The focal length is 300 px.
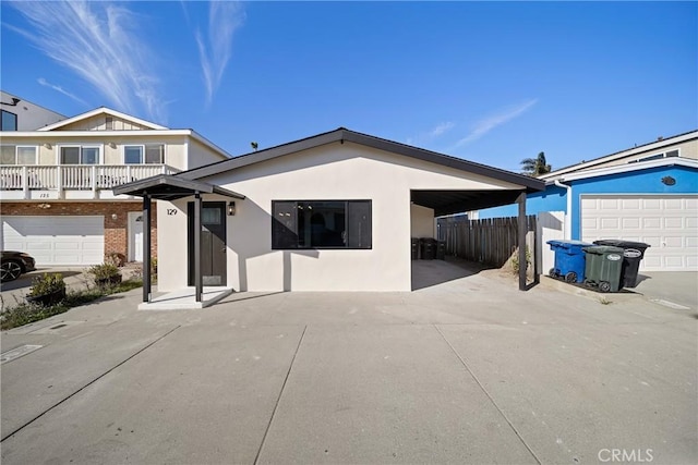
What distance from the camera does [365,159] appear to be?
25.1ft

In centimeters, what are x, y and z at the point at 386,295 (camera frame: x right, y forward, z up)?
(90, 719, -152)

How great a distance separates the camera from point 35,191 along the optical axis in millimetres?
12375

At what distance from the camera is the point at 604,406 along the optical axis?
2.80 m

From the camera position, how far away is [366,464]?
212 centimetres

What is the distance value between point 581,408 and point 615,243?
6.94 m

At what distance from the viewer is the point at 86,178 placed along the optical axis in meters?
12.5

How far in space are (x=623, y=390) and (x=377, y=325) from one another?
309 centimetres

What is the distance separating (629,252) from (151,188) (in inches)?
436

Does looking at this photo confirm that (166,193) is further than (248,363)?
Yes

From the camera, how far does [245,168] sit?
298 inches

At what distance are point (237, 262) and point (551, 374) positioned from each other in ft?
22.0

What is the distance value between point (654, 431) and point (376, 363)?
8.18 ft

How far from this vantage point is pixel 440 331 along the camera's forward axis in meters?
4.78

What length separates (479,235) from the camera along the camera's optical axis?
42.3ft

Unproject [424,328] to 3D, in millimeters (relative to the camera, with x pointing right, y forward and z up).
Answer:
(1248, 4930, -1580)

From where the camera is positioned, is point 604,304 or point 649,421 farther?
point 604,304

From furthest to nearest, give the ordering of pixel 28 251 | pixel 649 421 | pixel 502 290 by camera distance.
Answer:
1. pixel 28 251
2. pixel 502 290
3. pixel 649 421

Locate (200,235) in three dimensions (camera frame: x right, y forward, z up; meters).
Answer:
(-3.11, 6.26, -0.07)

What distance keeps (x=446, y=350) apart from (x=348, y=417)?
196cm

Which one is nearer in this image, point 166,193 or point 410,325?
point 410,325

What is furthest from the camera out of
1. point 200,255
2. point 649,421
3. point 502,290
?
point 502,290

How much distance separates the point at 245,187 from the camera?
7.59m
